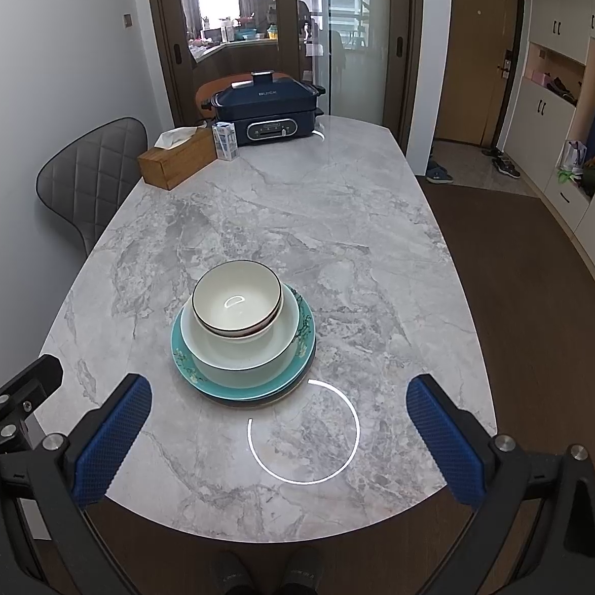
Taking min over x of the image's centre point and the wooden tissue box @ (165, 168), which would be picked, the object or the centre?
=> the object
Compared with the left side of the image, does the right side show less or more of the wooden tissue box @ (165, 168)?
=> less
